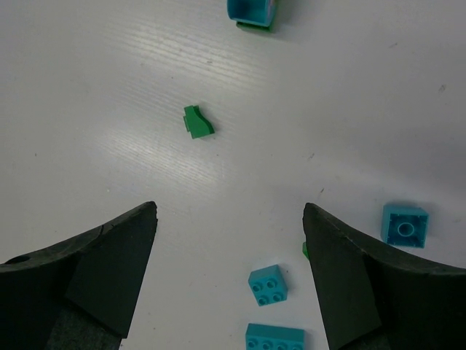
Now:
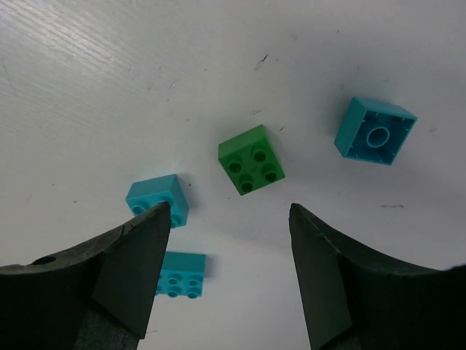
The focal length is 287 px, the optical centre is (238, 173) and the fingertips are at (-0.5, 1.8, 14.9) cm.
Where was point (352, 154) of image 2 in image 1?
[391, 242]
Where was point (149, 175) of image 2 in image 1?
[261, 266]
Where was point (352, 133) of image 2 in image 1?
[386, 226]
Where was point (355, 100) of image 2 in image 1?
[386, 206]
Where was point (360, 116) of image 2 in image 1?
[388, 216]
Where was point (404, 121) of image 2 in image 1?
[420, 217]
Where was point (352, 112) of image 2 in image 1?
[385, 213]
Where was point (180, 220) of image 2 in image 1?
[283, 297]
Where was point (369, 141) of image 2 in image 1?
[400, 232]
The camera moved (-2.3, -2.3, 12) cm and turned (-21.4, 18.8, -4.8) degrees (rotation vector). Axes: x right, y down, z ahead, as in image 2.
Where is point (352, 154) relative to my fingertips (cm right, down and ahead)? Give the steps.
In image 1: (391, 242)
Lens distortion: small
Without the rotation = (391, 242) rotated by (21.4, -18.8, 4.8) degrees = (281, 138)
Shift in x = 281 - 352 = -71 px
Pixels from centre = 281 - 238 = 43 px
Depth = (focal length · move right - pixels from centre · move ahead) / shift = (287 · (-2.3) - 43 · 12) / (-71) = (-660.1 - 516) / (-71) = -1176.1 / (-71) = 16.6 cm
Right of the camera = (x - centre x) · depth / focal length = (352 - 238) · 16.6 / 287 = 6.6 cm
Down from the camera = (y - centre y) · depth / focal length = (154 - 173) · 16.6 / 287 = -1.1 cm
From the fingertips = (right, down, depth) - fingertips = (6.6, -1.1, 16.6) - (-0.5, 1.8, 14.9) = (7.1, -2.9, 1.7) cm
Is that point where the fingertips would close? no
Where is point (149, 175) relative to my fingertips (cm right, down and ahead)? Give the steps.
In image 1: (261, 266)
Lens distortion: small
Without the rotation = (261, 266) rotated by (21.4, -18.8, 4.8) degrees = (162, 154)
Shift in y = 154 - 175 = -21 px
Pixels from centre = 154 - 173 = -19 px
Depth = (focal length · move down - pixels from centre · move ahead) / shift = (287 · (-2.3) - (-19) · 12) / (-21) = (-660.1 - (-228)) / (-21) = -432.1 / (-21) = 20.6 cm
Right of the camera = (x - centre x) · depth / focal length = (149 - 238) · 20.6 / 287 = -6.4 cm
Down from the camera = (y - centre y) · depth / focal length = (175 - 173) · 20.6 / 287 = 0.1 cm
From the fingertips = (right, down, depth) - fingertips = (-6.4, 0.1, 20.6) - (-0.5, 1.8, 14.9) = (-5.9, -1.7, 5.7) cm
Is that point where the fingertips would close? no
